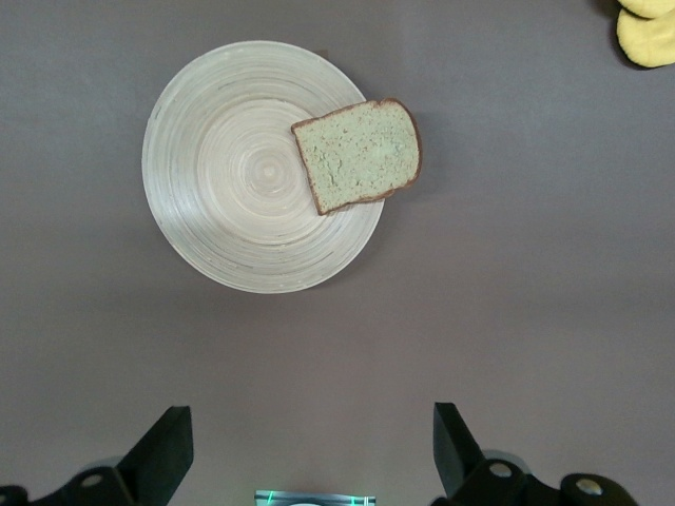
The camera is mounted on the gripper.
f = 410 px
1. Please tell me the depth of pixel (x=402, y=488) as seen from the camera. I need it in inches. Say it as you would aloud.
Twenty-five inches
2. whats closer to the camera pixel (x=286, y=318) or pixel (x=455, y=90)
Pixel (x=455, y=90)
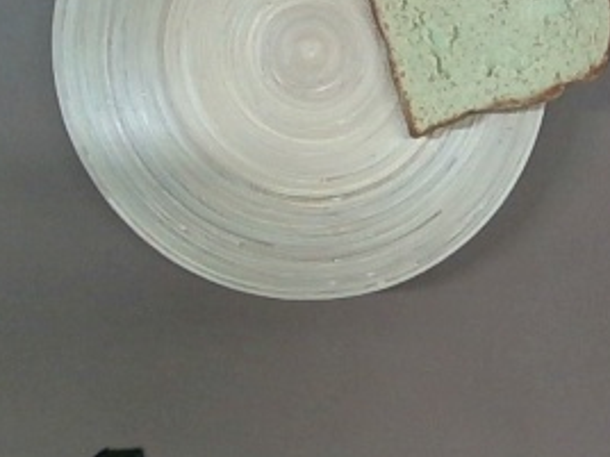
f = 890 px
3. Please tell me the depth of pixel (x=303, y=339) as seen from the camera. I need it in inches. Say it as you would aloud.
Twenty-four inches
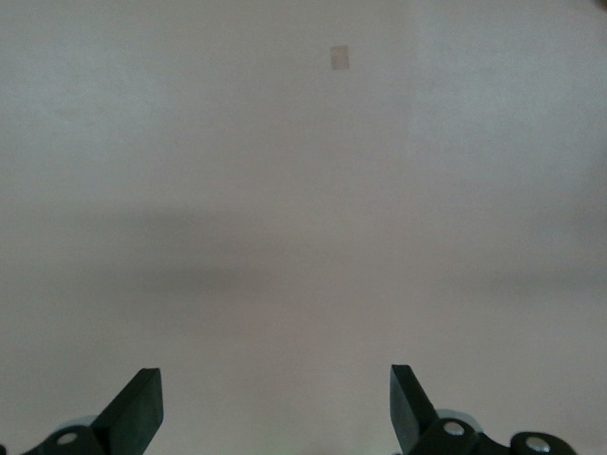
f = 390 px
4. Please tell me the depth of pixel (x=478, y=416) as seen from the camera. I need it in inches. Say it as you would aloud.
Twenty-four inches
